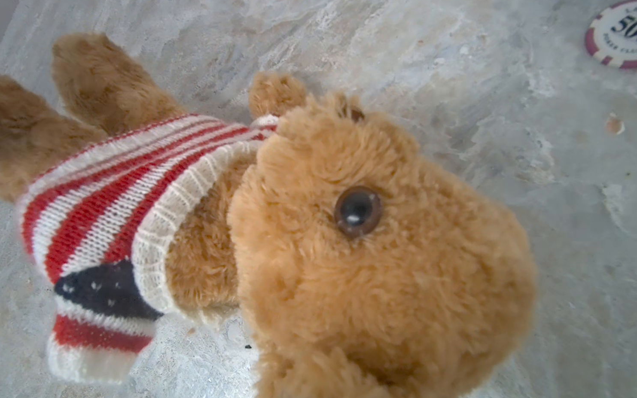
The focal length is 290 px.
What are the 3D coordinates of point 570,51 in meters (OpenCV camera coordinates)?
(0.149, -0.081, 0.193)

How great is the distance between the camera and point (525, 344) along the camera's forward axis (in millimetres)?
153

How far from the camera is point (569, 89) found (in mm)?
186

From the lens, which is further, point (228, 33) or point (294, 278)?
point (228, 33)

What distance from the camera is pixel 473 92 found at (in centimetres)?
20.3

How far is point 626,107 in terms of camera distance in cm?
17.5

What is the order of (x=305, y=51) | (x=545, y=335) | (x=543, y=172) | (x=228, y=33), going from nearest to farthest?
1. (x=545, y=335)
2. (x=543, y=172)
3. (x=305, y=51)
4. (x=228, y=33)

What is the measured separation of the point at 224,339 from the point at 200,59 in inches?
9.93

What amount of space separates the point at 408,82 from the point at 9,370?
452 millimetres

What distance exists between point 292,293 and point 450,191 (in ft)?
0.192

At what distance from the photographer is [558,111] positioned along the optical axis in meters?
0.184

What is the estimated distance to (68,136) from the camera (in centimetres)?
15.8

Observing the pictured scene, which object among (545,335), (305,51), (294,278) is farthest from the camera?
(305,51)

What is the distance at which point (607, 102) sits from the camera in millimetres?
178

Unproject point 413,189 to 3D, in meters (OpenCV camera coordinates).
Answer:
(0.029, -0.002, 0.094)

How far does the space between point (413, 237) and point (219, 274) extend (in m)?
0.075

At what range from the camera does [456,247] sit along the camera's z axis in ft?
0.288

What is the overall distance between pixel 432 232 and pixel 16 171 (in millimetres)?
206

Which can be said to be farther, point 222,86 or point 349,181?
point 222,86

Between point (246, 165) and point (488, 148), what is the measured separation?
0.495 ft

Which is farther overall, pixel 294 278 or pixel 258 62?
pixel 258 62

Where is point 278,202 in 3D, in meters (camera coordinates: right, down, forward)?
(-0.014, 0.002, 0.096)

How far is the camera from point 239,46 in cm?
28.6
